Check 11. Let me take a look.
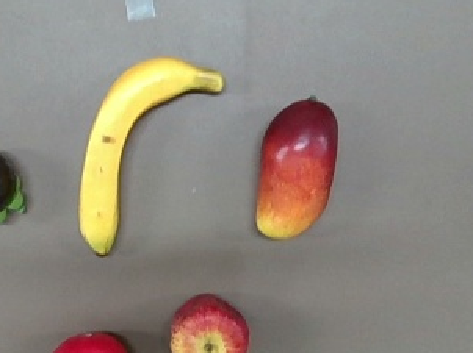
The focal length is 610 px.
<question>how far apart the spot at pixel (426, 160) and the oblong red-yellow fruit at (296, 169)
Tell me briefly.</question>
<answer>I'd say 13.7 centimetres.</answer>
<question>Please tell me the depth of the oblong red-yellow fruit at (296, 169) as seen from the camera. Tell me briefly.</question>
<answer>Around 50.2 centimetres.</answer>
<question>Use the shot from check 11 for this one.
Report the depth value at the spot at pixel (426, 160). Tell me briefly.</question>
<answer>The depth is 56.6 centimetres.</answer>
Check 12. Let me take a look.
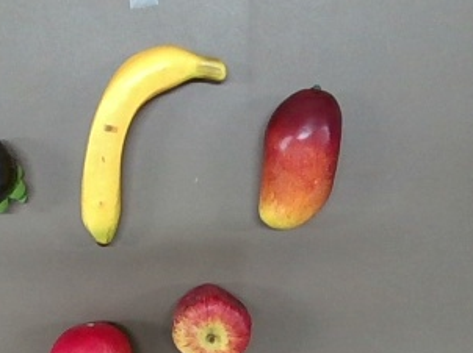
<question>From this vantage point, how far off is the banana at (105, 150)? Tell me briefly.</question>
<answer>50.7 centimetres or so.</answer>
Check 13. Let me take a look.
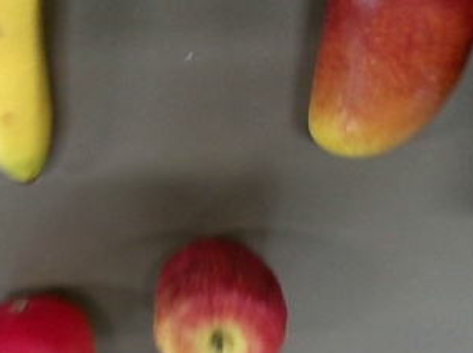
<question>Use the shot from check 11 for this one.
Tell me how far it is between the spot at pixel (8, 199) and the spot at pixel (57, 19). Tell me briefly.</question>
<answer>I'd say 16.3 centimetres.</answer>
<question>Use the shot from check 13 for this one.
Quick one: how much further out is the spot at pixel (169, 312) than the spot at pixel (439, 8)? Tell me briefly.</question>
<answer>Estimated 6.0 centimetres.</answer>
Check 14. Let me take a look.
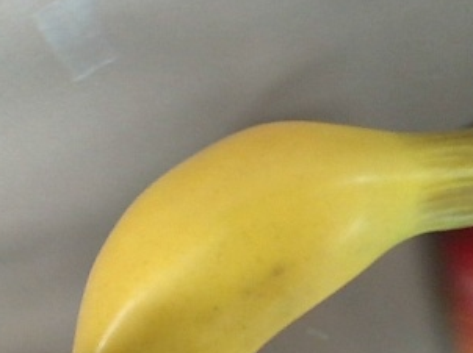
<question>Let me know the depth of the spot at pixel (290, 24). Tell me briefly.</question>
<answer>24.0 centimetres from the camera.</answer>
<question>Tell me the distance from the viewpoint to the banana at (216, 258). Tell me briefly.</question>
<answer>Depth: 11.5 centimetres.</answer>
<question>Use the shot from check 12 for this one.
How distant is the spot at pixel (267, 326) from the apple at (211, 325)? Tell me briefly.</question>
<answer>About 8.3 centimetres apart.</answer>
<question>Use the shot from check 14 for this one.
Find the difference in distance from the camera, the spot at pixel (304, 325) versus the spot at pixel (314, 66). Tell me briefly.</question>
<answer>It's 4.2 centimetres deeper.</answer>
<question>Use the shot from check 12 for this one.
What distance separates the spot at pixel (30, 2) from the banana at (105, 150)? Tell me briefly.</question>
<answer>14.8 centimetres or so.</answer>
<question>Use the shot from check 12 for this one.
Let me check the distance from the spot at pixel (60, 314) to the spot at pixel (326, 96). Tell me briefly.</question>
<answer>I'd say 31.4 centimetres.</answer>
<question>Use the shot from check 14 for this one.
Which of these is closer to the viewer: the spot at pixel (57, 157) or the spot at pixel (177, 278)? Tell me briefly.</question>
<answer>Closer: the spot at pixel (177, 278)</answer>
